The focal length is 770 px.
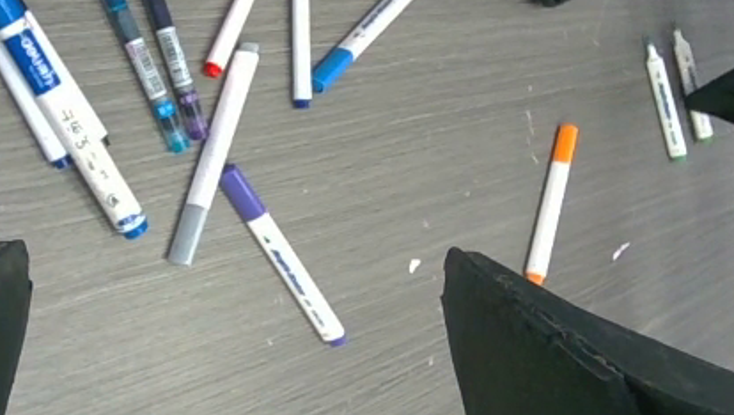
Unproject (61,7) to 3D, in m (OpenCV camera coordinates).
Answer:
(-0.142, -0.093, 0.335)

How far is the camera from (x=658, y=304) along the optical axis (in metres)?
0.690

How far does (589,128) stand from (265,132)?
0.308 m

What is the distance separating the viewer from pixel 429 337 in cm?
50.1

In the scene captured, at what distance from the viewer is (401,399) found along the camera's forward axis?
1.589 feet

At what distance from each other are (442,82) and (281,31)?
13.2cm

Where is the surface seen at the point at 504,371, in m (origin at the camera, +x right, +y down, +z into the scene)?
(0.019, 0.024, 0.119)

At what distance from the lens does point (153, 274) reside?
0.369 meters

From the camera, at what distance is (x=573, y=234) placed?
1.996ft

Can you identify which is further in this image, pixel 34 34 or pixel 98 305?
pixel 98 305

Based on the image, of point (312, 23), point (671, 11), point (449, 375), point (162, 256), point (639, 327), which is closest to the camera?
point (162, 256)

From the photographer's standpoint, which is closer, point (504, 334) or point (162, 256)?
point (504, 334)

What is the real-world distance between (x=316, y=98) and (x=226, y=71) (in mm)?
62

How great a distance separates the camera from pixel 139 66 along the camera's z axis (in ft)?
1.166

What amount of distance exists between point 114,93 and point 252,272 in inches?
4.76

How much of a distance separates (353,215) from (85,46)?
186 mm

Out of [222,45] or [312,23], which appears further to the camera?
[312,23]

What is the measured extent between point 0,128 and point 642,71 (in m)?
0.537

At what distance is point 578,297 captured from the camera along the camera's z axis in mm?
612

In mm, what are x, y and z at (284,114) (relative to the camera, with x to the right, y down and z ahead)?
(-47, -52, 424)

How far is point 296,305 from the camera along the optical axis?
0.429 metres

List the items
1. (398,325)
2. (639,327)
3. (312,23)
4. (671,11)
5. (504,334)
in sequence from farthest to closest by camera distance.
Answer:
(671,11) → (639,327) → (398,325) → (312,23) → (504,334)

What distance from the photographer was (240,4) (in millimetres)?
394
